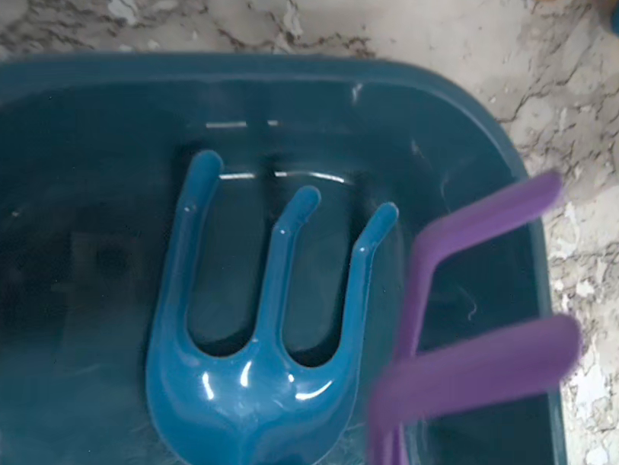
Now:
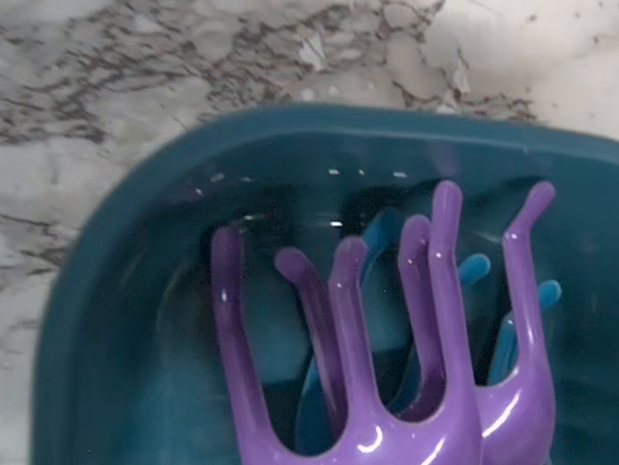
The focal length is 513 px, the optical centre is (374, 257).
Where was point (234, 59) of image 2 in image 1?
[33, 19]
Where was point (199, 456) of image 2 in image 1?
[59, 433]
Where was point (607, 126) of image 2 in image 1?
[447, 57]
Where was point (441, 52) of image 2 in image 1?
out of view
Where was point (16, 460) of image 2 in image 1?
out of view
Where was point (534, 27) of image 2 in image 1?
out of view
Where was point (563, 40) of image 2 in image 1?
out of view
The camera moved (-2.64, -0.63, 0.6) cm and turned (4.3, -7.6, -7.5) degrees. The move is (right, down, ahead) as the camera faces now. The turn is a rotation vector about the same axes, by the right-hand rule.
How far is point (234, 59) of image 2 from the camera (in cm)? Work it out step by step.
In image 1: (33, 19)
Lens distortion: small, but non-square pixels can throw off triangulation
Estimated depth ≈ 15.8 cm
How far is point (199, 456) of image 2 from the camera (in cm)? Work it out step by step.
In image 1: (59, 433)
Lens distortion: small, but non-square pixels can throw off triangulation
Estimated depth ≈ 15.2 cm
